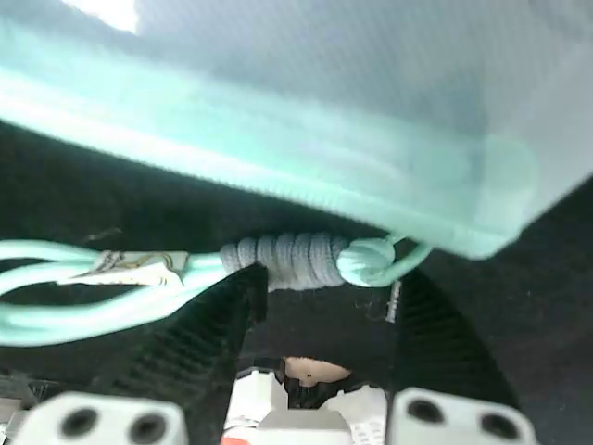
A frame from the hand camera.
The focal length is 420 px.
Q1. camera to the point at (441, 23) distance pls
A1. 0.077 meters

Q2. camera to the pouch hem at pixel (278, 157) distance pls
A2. 0.101 meters

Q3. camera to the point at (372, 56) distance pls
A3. 0.082 meters

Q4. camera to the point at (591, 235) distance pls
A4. 0.117 meters

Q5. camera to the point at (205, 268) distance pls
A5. 0.130 meters

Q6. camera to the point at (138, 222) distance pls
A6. 0.124 meters

